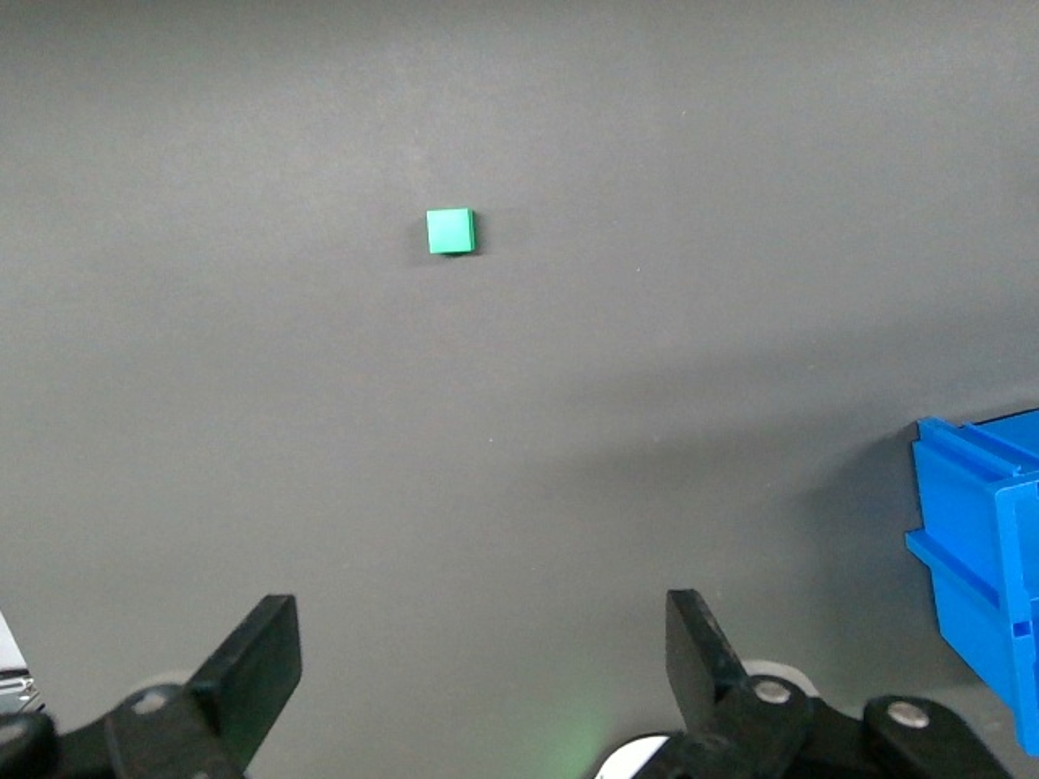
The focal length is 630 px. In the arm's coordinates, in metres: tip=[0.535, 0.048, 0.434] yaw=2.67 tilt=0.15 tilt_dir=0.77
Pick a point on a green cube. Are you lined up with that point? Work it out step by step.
Green cube: pixel (452, 226)
Going straight down, the gripper lands at: (535, 358)
Gap right in the picture ~ -0.070 m
Gap up in the picture ~ 0.120 m
Picture right, in the arm's axes = (cos(yaw), sin(yaw)) = (cos(2.67), sin(2.67)) = (-0.891, 0.454)
Picture up, in the arm's axes = (-sin(yaw), cos(yaw)) = (-0.454, -0.891)
Move = gap right * picture right + gap up * picture up = -0.070 * (-0.891, 0.454) + 0.120 * (-0.454, -0.891) = (0.008, -0.139) m
Goal = tip + move = (0.535, 0.048) + (0.008, -0.139) = (0.543, -0.091) m
Length of the move = sqrt(0.008**2 + (-0.139)**2) = 0.139 m
Lined up (within 0.02 m)? 0.139 >= 0.02, so no
